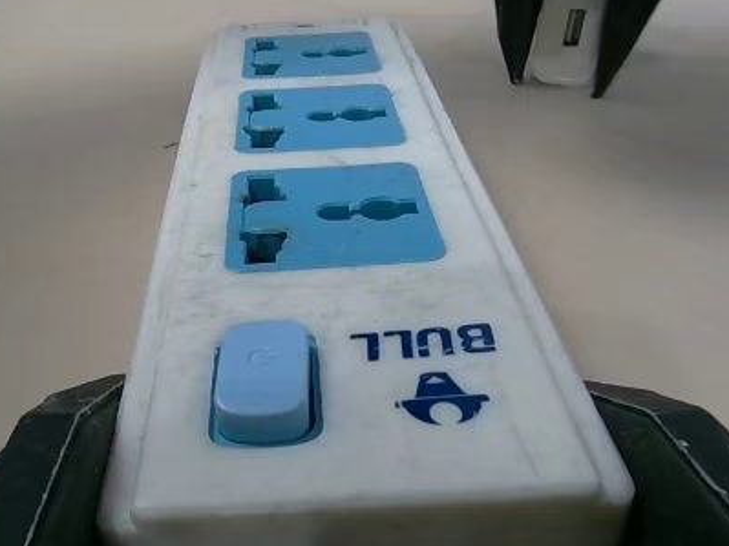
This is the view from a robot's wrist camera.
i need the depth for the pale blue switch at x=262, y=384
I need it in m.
0.075 metres
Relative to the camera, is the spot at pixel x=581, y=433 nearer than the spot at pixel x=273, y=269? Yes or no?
yes
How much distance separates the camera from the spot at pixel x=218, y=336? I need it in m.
0.087 metres
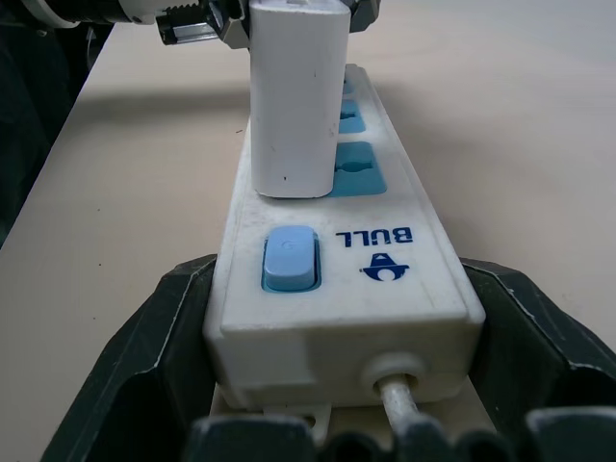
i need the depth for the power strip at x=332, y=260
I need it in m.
0.082 metres
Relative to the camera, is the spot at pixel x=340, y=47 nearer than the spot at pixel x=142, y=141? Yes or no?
yes
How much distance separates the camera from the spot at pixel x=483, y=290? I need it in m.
0.076 metres
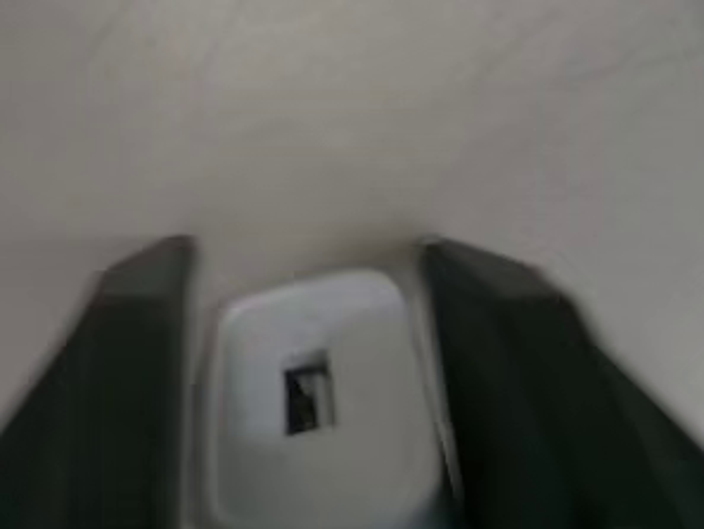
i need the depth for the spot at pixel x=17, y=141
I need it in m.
0.091 metres
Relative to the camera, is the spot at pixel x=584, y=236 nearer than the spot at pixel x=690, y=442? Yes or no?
no
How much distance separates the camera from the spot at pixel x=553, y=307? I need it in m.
0.093 metres
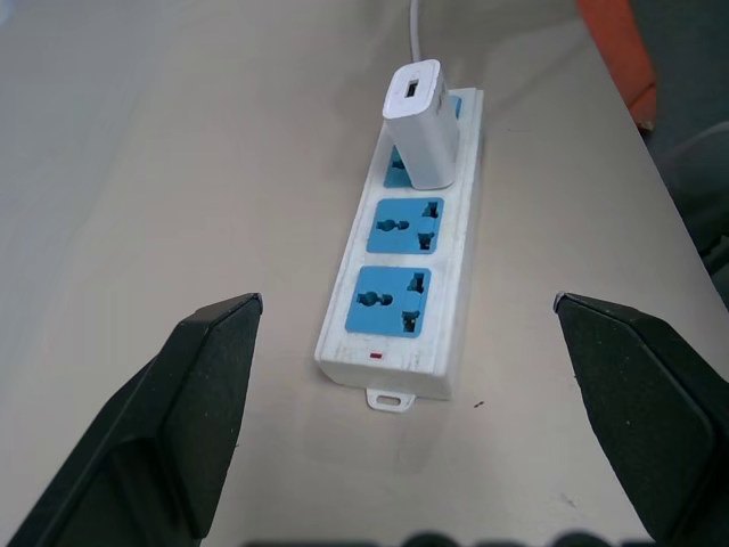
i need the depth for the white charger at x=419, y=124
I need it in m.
0.190 metres
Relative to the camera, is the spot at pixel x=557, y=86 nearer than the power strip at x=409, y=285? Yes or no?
no
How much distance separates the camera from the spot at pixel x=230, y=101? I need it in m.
0.369 metres
